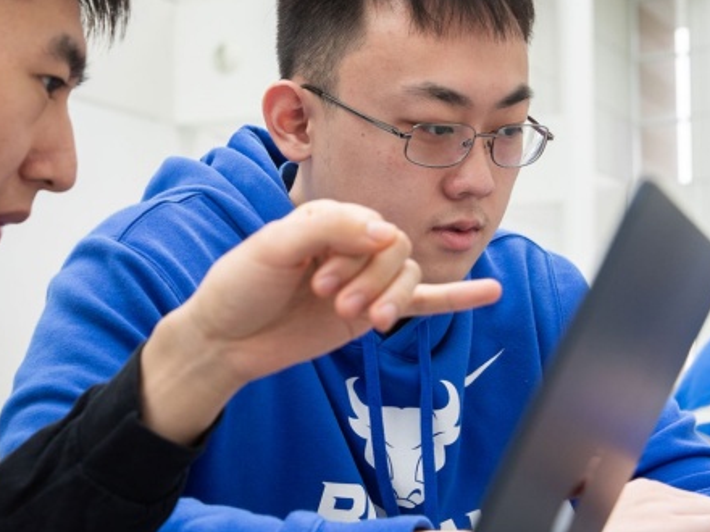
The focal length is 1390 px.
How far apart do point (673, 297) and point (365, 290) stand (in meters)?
0.16

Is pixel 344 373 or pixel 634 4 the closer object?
pixel 344 373

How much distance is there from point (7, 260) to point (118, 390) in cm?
406

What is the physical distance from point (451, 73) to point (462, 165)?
9cm

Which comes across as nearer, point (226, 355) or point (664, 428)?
point (226, 355)

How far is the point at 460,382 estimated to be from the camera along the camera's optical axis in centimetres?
144

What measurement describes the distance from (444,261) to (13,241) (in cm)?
368

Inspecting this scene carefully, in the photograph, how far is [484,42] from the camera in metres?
1.39

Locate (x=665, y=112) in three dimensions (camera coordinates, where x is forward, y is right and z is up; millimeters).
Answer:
(13391, 2936, 1456)

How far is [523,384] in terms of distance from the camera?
1.48 meters

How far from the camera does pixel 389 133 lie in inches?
54.4

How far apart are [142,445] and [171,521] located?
16 cm

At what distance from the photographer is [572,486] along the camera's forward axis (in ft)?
2.14

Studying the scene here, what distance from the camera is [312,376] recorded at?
1.35m

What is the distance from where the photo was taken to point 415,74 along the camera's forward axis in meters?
1.38

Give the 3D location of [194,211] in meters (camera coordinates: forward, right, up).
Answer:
(1.41, -0.16, 0.05)

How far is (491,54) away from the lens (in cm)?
139

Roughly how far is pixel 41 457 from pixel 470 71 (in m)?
0.63

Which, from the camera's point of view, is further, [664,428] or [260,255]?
[664,428]

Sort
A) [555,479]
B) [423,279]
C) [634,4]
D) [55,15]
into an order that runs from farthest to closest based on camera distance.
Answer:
[634,4]
[423,279]
[55,15]
[555,479]

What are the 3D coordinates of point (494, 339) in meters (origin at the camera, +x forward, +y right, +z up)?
(1.50, 0.15, -0.08)

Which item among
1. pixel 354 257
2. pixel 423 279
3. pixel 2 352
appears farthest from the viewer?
pixel 2 352

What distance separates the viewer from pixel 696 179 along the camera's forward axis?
13.0 meters
